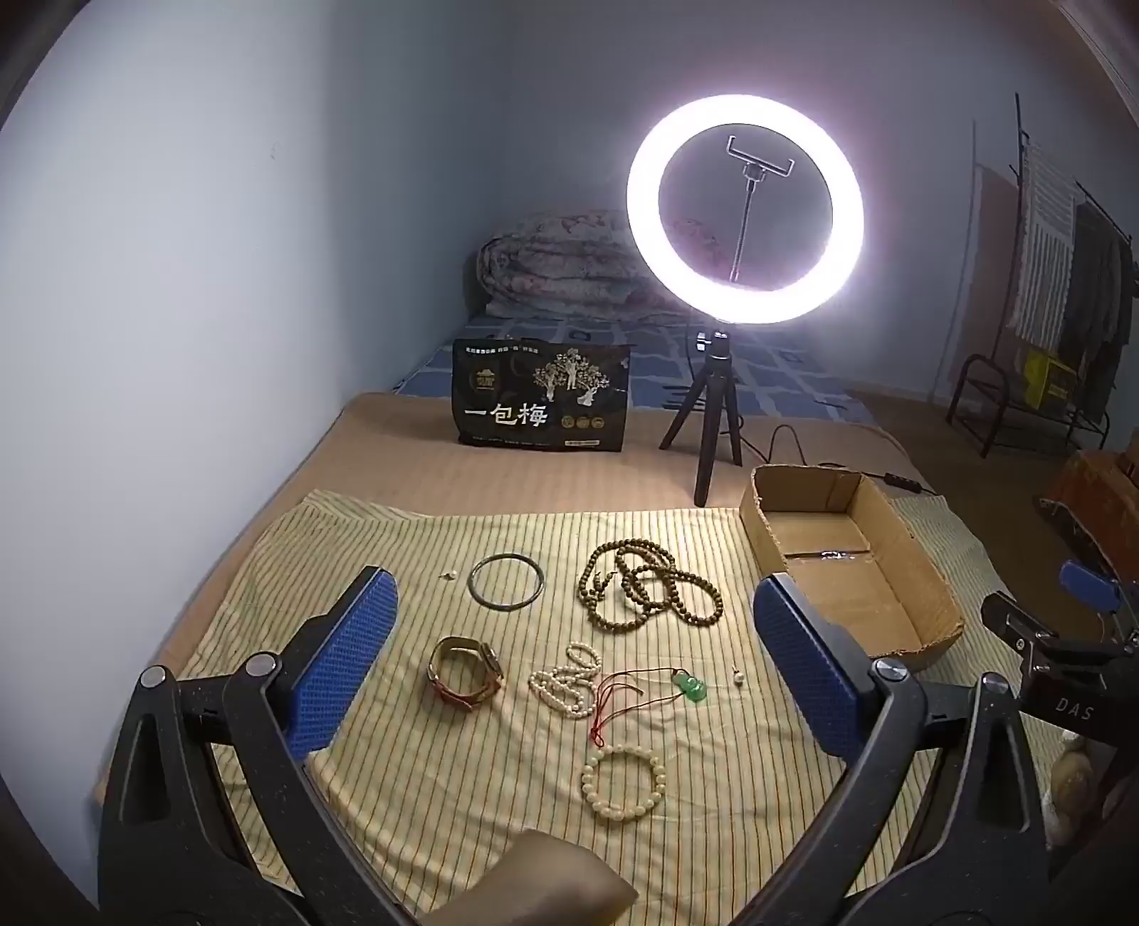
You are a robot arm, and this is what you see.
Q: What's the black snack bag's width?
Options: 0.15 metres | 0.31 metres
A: 0.15 metres
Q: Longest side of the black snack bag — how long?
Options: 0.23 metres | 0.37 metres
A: 0.23 metres
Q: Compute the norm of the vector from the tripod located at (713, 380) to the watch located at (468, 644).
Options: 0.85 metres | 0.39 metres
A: 0.39 metres
